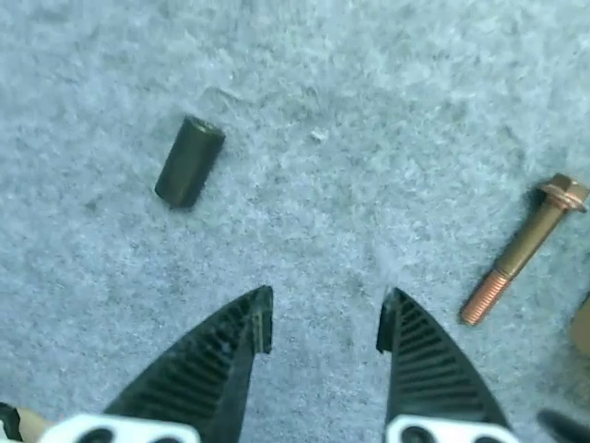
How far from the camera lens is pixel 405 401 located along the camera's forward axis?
0.083m

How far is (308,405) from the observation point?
0.213 m

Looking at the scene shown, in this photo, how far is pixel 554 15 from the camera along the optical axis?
159mm

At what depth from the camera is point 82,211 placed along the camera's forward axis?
193 mm

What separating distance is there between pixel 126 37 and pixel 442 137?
137 millimetres

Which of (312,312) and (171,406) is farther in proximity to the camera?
(312,312)

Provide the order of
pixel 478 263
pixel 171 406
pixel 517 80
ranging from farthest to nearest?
pixel 478 263 > pixel 517 80 > pixel 171 406

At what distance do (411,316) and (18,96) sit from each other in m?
0.187

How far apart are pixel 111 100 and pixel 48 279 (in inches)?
3.69

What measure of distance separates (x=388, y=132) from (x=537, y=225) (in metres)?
0.072

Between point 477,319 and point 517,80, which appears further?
point 477,319

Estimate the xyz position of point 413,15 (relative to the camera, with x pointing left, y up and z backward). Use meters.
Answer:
(-0.042, 0.081, -0.163)

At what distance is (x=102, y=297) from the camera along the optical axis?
0.669ft

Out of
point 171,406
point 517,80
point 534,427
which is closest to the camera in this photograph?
point 171,406

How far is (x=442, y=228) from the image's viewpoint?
18.4 centimetres

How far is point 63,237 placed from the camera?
197 mm

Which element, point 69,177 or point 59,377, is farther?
point 59,377

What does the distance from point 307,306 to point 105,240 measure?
3.94 inches

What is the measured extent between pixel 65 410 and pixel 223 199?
0.148 m

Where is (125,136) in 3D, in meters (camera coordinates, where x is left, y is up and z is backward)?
(0.079, 0.038, -0.183)

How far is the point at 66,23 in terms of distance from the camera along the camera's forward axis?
17.3cm

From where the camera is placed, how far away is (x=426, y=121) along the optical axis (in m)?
0.173

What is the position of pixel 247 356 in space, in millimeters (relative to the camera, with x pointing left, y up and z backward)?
(15, -35, -108)
